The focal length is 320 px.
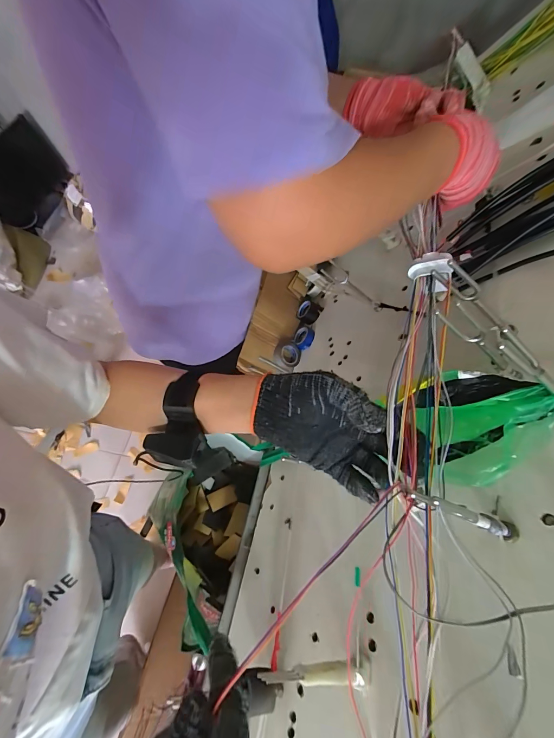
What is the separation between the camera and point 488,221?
47.0 centimetres

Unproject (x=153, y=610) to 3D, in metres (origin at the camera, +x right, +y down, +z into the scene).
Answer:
(-0.527, 1.031, 1.356)

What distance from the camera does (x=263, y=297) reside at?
0.683m

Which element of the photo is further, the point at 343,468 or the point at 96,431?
the point at 96,431

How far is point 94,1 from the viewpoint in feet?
0.693

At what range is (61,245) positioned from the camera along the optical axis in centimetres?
181.6

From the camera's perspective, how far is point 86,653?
0.347 metres

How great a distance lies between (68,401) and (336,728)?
1.483 feet

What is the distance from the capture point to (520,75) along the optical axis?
23.12 inches

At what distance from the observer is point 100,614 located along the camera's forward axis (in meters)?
0.378

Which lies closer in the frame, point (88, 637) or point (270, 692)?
point (88, 637)

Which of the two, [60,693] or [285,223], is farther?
[60,693]

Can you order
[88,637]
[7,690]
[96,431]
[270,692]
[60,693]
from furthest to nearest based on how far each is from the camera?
[96,431] → [270,692] → [88,637] → [60,693] → [7,690]

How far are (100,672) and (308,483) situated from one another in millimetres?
351

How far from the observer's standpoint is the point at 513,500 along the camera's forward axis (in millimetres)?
304

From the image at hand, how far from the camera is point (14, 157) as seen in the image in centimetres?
183.3

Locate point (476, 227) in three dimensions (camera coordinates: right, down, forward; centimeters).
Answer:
(30.2, -21.3, 48.1)

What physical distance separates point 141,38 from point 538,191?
48.8 centimetres

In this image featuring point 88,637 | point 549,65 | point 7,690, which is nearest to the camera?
point 7,690

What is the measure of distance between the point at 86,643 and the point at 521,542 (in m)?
0.459

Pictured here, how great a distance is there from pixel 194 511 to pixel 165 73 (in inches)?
30.29

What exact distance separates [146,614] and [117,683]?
33.51 inches

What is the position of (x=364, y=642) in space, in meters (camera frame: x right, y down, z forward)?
(0.097, 0.304, 0.354)
